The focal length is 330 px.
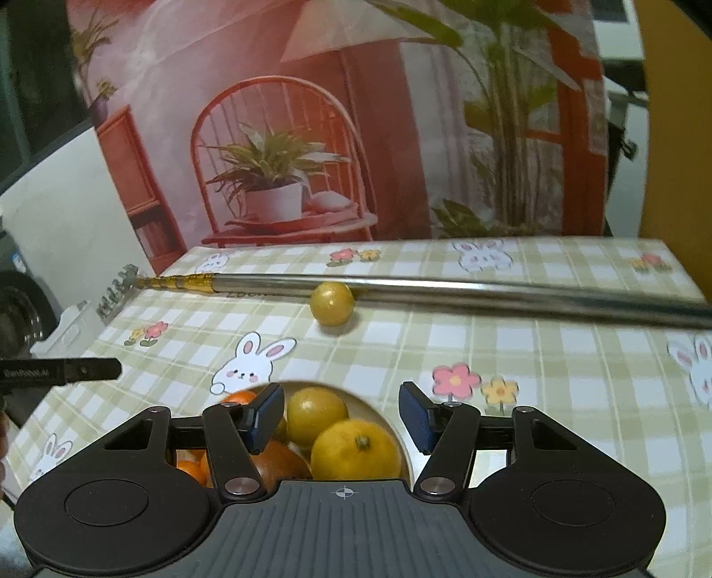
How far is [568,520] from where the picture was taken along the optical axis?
4.0cm

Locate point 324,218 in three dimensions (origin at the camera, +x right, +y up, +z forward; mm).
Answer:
(-41, 207, 726)

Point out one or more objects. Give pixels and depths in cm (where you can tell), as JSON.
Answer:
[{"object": "checked green-and-white tablecloth", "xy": [556, 369], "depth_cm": 24.6}, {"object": "long telescopic metal rod", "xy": [445, 291], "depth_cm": 33.4}, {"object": "shallow cream bowl", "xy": [403, 438]}]

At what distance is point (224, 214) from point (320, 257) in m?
0.41

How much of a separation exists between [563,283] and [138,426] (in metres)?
0.41

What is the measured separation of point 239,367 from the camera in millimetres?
347

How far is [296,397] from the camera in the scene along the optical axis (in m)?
0.24

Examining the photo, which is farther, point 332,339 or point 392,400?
point 332,339

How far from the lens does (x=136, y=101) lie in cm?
60.3

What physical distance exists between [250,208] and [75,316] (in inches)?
36.98

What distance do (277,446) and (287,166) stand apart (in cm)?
62.3

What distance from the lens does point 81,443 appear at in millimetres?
289

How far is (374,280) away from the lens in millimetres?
372

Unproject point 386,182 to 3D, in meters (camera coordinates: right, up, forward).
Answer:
(0.088, 0.263, 0.643)

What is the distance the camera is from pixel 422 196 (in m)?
0.64

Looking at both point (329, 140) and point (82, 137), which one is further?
point (82, 137)

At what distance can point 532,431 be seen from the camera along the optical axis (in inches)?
3.00

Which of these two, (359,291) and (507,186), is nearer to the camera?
(359,291)
